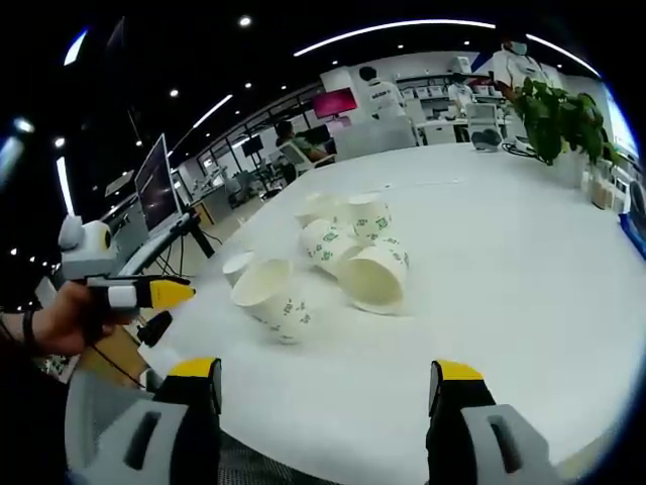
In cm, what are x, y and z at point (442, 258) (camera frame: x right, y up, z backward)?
(16.3, 0.2, -26.1)

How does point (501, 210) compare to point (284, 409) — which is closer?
point (284, 409)

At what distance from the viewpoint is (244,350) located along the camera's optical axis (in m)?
0.252

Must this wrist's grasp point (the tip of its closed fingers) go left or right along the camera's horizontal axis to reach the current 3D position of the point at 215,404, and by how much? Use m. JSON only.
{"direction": "left", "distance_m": 0.061}

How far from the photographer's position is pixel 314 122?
4.478 meters

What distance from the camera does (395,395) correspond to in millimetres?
149

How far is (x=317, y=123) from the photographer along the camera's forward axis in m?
4.483

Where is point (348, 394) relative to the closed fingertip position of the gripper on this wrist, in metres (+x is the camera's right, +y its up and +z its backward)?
(0.011, -0.069, -0.037)

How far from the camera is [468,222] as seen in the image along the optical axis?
0.978 ft

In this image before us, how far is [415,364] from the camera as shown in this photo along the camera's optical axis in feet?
0.544

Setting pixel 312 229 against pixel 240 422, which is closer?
pixel 240 422

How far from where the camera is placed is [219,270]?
0.490 meters

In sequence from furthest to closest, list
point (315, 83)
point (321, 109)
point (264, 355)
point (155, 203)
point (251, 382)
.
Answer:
point (315, 83) → point (321, 109) → point (155, 203) → point (264, 355) → point (251, 382)

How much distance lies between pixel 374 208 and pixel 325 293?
0.448 feet

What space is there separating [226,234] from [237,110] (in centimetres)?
334.9

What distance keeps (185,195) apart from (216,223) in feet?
5.359

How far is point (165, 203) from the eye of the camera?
1.472ft

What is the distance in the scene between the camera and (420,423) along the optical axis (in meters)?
0.119

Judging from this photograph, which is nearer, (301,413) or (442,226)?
(301,413)

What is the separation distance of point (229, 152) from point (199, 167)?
40.97 inches

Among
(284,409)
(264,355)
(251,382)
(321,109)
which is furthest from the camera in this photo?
(321,109)

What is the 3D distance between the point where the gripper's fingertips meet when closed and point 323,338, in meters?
0.109

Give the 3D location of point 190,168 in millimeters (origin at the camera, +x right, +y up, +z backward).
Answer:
(-3702, 2514, -4569)

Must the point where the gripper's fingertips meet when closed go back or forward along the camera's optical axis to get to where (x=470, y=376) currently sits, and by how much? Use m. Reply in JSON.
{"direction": "back", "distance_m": 0.059}

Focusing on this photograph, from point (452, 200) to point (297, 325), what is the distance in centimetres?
38.8

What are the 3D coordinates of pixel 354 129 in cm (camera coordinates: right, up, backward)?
(16.6, 71.7, -100.4)

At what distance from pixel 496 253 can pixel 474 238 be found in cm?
4.7
